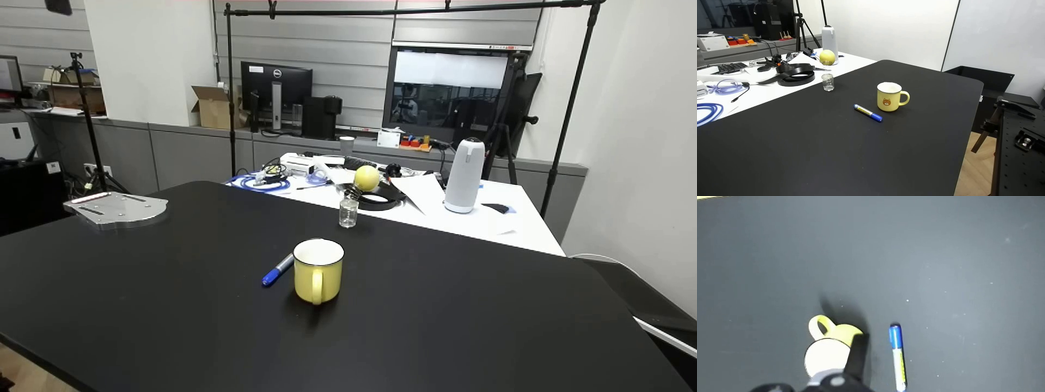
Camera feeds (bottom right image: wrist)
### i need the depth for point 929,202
56.6cm

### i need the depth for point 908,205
57.6cm

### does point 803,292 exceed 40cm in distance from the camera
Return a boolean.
True

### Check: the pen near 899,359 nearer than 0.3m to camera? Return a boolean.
False

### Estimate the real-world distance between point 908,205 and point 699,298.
44.8cm

